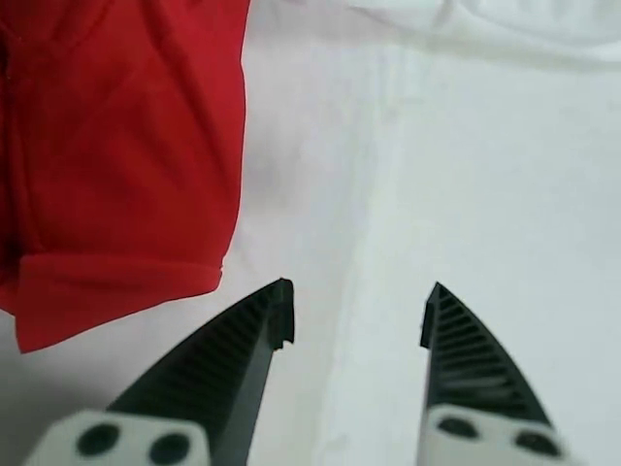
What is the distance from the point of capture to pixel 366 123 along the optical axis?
17.8cm

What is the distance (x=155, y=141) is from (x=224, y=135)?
2.4 centimetres

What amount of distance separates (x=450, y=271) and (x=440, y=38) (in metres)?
0.097

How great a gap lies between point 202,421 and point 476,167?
0.152 meters

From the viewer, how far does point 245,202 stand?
0.581ft

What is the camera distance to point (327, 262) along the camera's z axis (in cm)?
18.6

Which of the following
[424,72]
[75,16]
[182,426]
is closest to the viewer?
[182,426]

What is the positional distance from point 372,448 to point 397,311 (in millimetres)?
66

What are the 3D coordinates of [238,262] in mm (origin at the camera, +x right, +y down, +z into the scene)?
(-34, 12, 181)

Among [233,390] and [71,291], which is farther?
[71,291]

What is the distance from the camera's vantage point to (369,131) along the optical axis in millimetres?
179

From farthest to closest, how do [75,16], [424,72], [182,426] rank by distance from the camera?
[424,72], [75,16], [182,426]

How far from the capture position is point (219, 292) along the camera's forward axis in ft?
0.596

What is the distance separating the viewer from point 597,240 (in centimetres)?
20.0

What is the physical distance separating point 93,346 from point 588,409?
0.229m

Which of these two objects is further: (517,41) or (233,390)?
(517,41)

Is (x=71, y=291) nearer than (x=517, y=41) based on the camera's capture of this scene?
Yes

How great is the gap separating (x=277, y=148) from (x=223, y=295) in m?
0.065

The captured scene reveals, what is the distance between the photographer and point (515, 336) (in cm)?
20.2

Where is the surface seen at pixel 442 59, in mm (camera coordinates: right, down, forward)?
(50, -70, 178)

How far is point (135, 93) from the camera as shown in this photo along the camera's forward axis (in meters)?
0.133

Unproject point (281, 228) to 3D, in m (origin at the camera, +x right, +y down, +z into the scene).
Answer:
(-0.016, -0.002, 0.181)

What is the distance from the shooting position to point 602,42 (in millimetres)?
183
